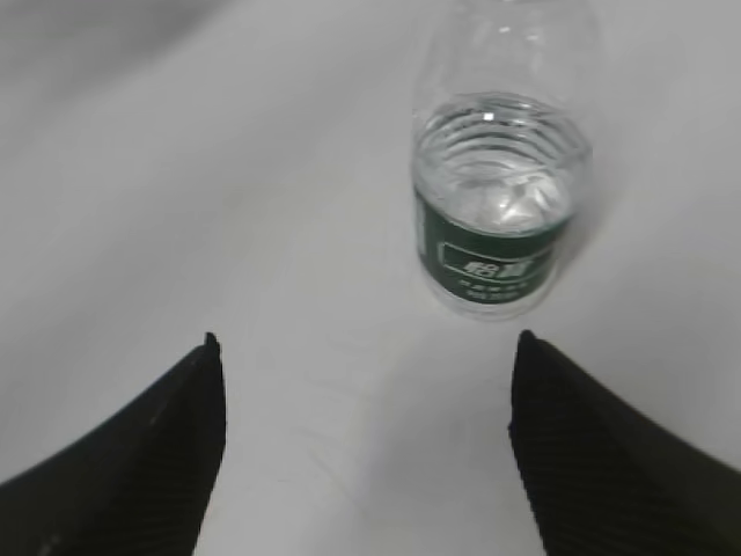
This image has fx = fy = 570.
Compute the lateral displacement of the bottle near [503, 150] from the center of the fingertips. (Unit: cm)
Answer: Approximately 4.5 cm to the right.
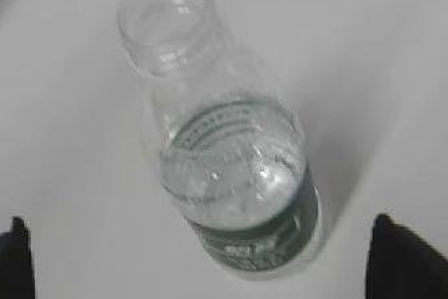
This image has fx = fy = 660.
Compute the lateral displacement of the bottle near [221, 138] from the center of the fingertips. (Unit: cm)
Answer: Approximately 1.1 cm to the right.
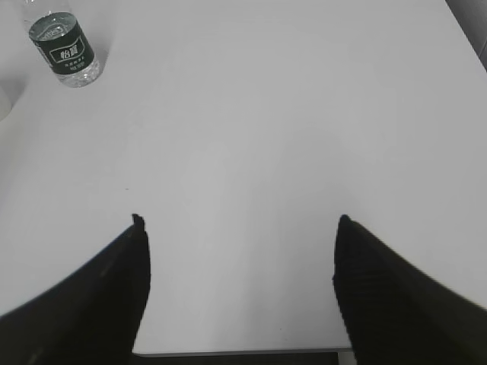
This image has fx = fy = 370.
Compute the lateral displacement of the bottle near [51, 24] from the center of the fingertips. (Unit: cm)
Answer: Approximately 22.0 cm to the left.
